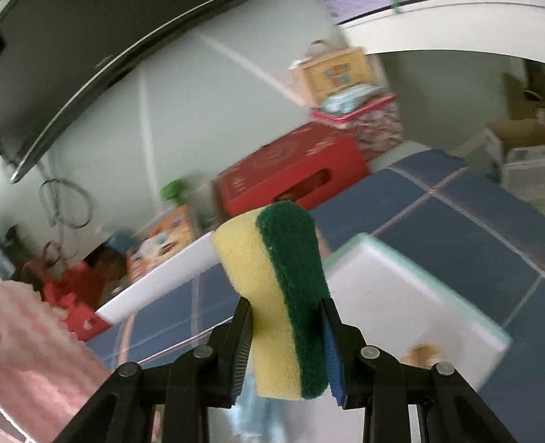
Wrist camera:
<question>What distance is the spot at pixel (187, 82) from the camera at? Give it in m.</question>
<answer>0.639 meters</answer>
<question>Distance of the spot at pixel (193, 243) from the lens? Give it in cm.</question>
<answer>52.6 centimeters</answer>
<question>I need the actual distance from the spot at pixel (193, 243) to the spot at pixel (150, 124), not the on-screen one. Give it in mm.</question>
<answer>421 millimeters</answer>
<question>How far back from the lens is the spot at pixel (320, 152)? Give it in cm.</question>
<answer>56.4 centimeters</answer>
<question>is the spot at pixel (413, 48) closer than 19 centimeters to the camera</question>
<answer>No</answer>
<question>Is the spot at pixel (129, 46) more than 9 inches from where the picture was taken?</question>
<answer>Yes</answer>
